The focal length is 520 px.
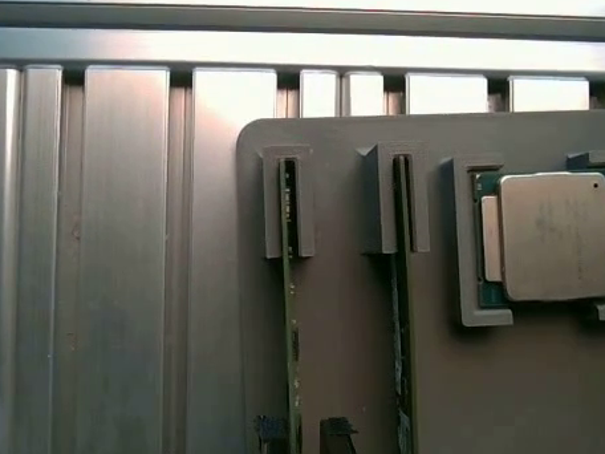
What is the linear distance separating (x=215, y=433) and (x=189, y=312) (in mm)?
44

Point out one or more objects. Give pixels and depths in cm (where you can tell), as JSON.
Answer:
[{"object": "grey holder tray", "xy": [547, 409], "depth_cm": 18.8}, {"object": "slatted aluminium table", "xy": [57, 303], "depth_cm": 18.5}, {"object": "processor", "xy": [555, 235], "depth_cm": 17.7}, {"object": "ram", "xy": [289, 303]}]

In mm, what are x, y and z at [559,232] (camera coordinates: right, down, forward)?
(86, 2, 177)

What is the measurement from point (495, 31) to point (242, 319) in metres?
0.146

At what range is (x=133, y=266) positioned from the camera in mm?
187

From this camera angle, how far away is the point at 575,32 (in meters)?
0.207

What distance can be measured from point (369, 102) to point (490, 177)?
0.169 ft

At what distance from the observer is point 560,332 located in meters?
0.190

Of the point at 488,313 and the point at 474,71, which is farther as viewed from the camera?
the point at 474,71

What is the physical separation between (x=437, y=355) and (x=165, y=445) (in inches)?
4.02

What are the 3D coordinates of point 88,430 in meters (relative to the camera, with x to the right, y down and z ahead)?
(-0.077, 0.073, 0.183)

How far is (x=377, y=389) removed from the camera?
0.603ft

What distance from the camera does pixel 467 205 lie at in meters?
0.179

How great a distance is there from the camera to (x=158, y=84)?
0.192 meters

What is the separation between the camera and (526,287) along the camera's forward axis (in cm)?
17.6

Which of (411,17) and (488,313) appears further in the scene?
(411,17)

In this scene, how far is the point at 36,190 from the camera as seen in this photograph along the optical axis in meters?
0.187
